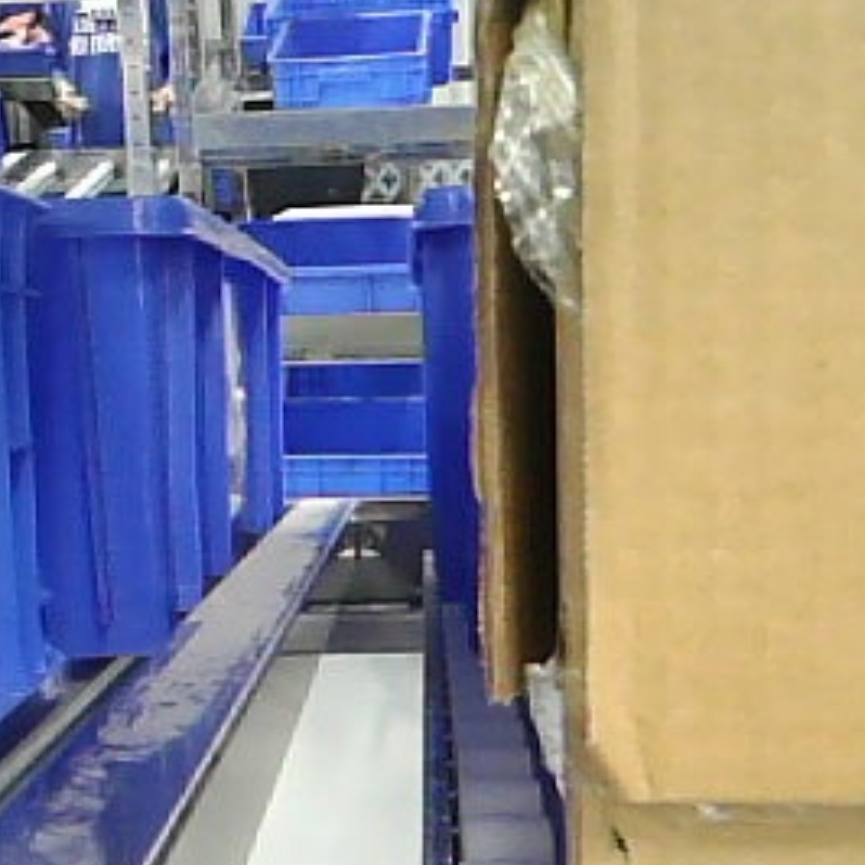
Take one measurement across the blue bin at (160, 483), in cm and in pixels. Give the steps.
Actual size ≈ 16.5 cm
Endpoints: (160, 199), (160, 645)
Size in the image = 645 - 199 = 446 px
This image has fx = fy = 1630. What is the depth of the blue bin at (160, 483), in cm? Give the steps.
Distance = focal length × actual size / size in the image = 1630 × 16.5 / 446 = 60.3 cm
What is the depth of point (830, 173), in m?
0.256
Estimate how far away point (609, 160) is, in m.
0.266
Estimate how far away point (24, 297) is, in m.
0.555
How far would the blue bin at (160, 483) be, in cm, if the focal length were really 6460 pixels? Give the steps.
Distance = focal length × actual size / size in the image = 6460 × 16.5 / 446 = 239.0 cm
